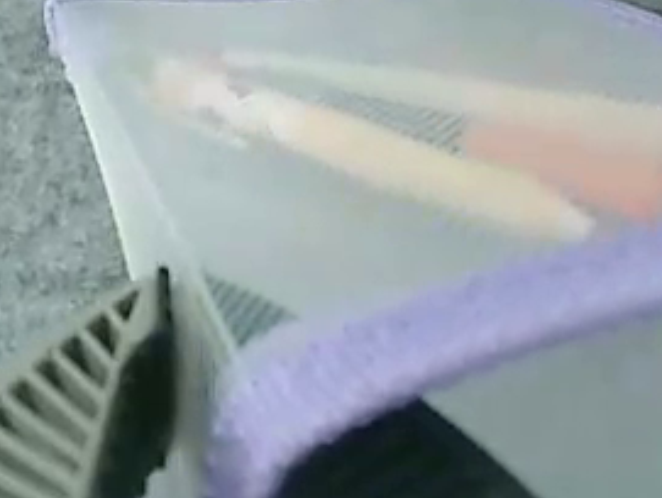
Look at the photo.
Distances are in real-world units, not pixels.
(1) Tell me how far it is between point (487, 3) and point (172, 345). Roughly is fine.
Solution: 18 cm
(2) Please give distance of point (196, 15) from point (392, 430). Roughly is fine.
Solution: 19 cm
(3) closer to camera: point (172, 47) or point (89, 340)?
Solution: point (89, 340)
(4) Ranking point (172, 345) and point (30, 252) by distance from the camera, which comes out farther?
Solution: point (30, 252)
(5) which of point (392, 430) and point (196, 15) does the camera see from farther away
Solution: point (196, 15)
